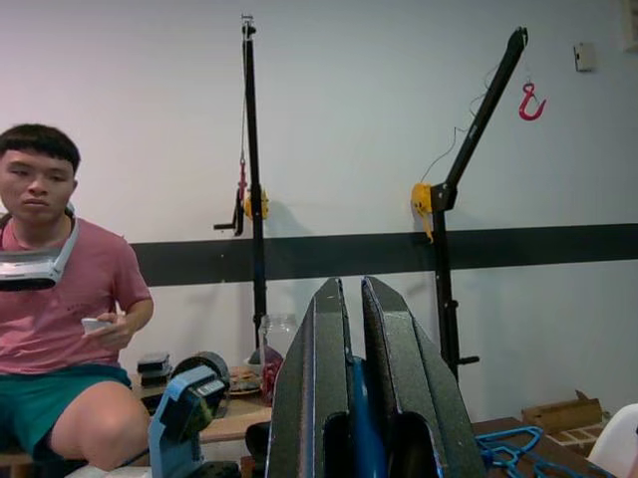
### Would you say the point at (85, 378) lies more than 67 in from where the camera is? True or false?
false

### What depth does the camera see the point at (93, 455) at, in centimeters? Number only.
82.5

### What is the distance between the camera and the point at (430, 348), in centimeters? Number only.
8.0

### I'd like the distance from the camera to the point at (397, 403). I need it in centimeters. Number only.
6.8

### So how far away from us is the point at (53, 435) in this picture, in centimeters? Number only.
89.8

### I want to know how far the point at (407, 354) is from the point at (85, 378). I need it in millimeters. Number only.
1200

